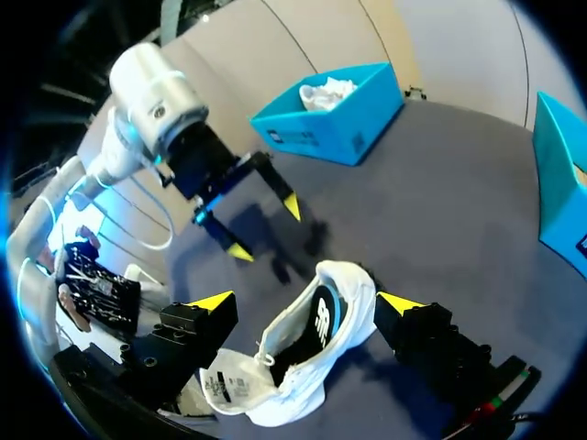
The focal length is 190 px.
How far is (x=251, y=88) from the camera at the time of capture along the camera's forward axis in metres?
1.433

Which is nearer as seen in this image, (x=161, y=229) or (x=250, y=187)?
(x=250, y=187)

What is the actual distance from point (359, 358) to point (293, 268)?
196 mm

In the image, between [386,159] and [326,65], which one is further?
[326,65]

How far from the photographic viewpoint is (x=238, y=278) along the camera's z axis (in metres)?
0.400

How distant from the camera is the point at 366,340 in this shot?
0.727 ft

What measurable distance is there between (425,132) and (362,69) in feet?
0.880

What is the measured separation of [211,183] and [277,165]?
1.239 ft

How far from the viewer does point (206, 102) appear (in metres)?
1.297

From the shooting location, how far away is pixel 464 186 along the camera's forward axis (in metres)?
0.247

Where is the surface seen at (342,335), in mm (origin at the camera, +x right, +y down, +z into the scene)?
(36, 109, 166)

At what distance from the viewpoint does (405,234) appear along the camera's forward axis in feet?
0.889

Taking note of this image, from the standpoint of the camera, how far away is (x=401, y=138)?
14.74 inches

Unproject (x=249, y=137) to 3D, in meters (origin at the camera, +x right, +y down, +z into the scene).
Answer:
(-0.557, -0.862, 1.707)

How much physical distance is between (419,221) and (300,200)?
0.254 m

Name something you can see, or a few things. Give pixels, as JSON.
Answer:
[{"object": "white lace-up sneaker", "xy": [276, 390]}]

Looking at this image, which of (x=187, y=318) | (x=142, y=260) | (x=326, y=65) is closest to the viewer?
(x=187, y=318)

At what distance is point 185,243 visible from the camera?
64.2 centimetres
